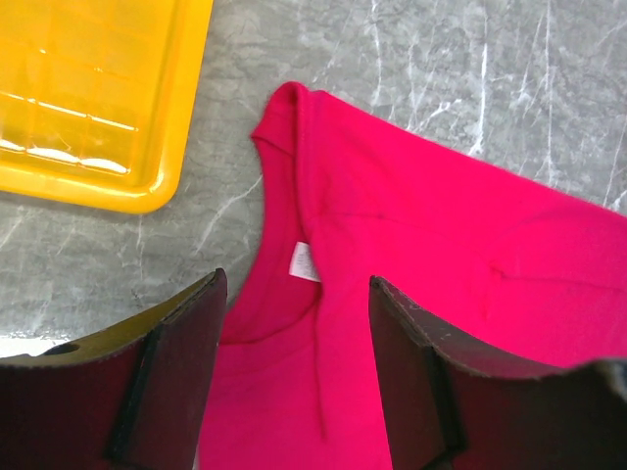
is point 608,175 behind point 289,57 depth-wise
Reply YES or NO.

YES

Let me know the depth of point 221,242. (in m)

Point 221,242 is at a depth of 0.254 metres.

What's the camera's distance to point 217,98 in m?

Point 217,98 lies at roughly 0.248 metres from the camera.

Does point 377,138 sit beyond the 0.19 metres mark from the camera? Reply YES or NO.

YES

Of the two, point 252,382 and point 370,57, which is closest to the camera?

From the camera's viewpoint, the closer of point 252,382 and point 370,57 is point 252,382.

